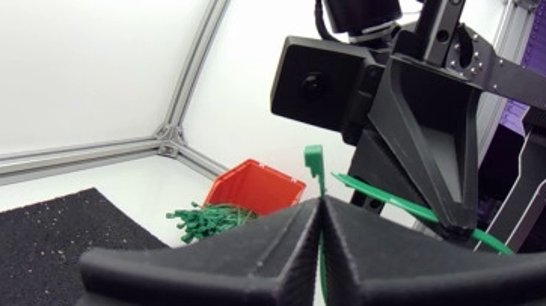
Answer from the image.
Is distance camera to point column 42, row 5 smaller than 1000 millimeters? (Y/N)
Y
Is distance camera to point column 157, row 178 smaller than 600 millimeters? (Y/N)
N
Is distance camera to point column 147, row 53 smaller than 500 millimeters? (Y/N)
N
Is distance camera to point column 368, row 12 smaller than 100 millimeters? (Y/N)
N
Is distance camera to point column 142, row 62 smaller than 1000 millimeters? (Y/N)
Y
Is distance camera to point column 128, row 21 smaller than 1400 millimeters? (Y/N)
Y
